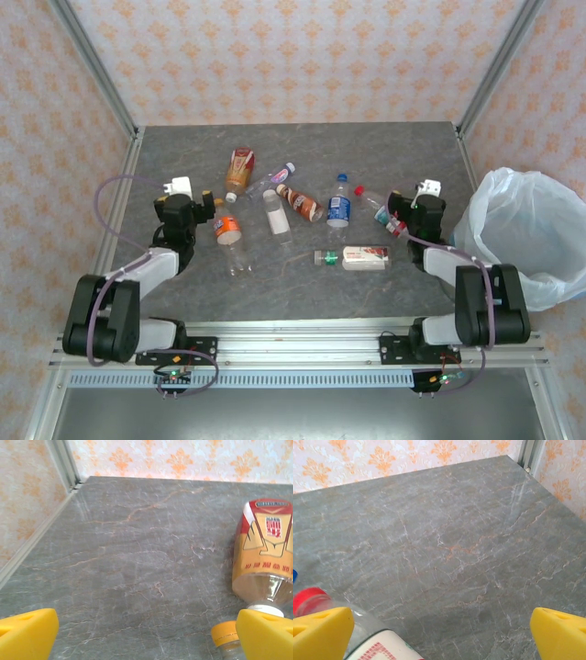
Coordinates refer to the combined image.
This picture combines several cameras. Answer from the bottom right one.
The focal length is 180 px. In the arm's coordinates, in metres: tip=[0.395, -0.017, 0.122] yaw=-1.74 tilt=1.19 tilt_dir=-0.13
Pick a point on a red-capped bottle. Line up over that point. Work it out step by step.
Red-capped bottle: at (311, 600)
Spot straight below the gripper: (453, 657)
Gap right in the picture ≈ -0.134 m
Gap up in the picture ≈ 0.042 m
Picture right, in the arm's axes = (cos(yaw), sin(yaw)) = (cos(-1.74), sin(-1.74)) = (-0.168, -0.986)
Picture up, in the arm's axes = (-sin(yaw), cos(yaw)) = (0.986, -0.168)
Move = gap right · picture right + gap up · picture up = -0.134 · (-0.168, -0.986) + 0.042 · (0.986, -0.168) = (0.064, 0.125) m
Target = tip + move = (0.395, -0.017) + (0.064, 0.125) = (0.459, 0.108) m
Distance to move = √(0.064² + 0.125²) = 0.140 m
Lined up to begin with (within 0.02 m)? 0.140 ≥ 0.02, so no
